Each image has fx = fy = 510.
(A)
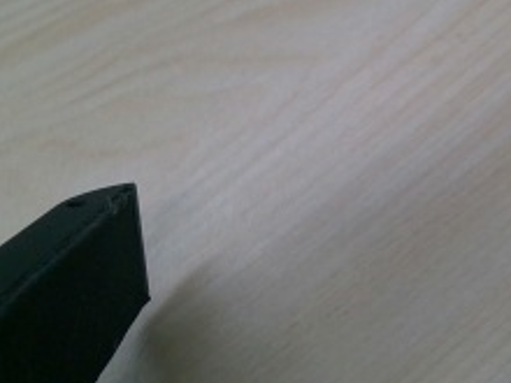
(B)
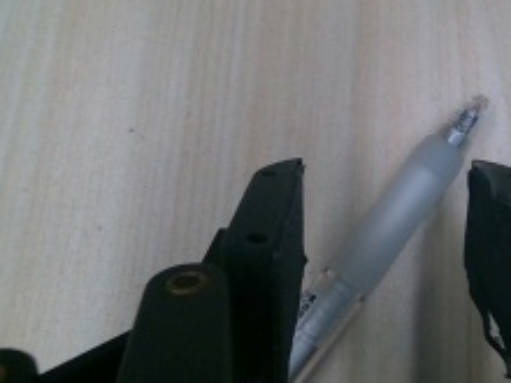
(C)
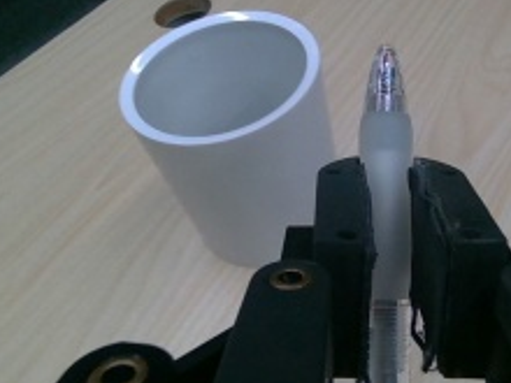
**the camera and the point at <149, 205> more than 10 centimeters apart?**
Yes

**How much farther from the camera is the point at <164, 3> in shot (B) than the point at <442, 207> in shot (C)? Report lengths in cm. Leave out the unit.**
6.3

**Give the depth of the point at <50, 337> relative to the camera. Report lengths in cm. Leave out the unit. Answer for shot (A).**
7.0

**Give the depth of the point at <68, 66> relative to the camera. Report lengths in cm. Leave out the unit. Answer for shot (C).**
43.1

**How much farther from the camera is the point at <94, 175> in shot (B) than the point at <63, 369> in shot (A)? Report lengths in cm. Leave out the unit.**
6.4

